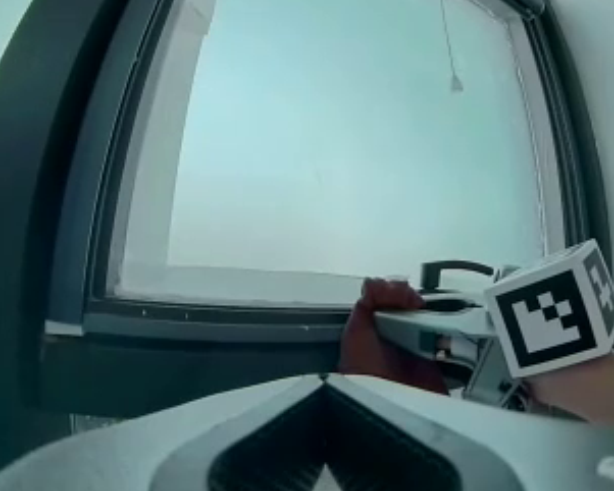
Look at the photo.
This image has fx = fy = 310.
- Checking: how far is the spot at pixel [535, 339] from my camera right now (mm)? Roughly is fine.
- About 162 millimetres.
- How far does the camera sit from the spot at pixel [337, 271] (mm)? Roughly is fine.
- About 392 millimetres.
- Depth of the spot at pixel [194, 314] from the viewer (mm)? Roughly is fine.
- About 270 millimetres.
